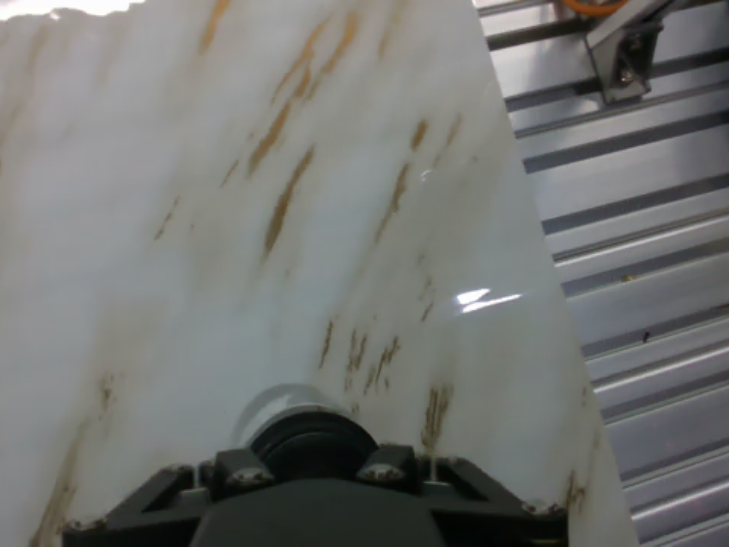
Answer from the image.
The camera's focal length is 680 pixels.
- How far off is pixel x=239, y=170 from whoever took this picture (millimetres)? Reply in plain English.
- Its depth is about 395 mm.
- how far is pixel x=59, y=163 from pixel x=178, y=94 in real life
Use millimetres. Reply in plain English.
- Roughly 77 mm.
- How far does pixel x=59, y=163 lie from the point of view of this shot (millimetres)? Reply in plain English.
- It's roughly 375 mm from the lens.
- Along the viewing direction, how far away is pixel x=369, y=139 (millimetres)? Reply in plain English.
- I'd say 412 mm.
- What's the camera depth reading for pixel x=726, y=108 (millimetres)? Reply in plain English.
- Looks like 462 mm.
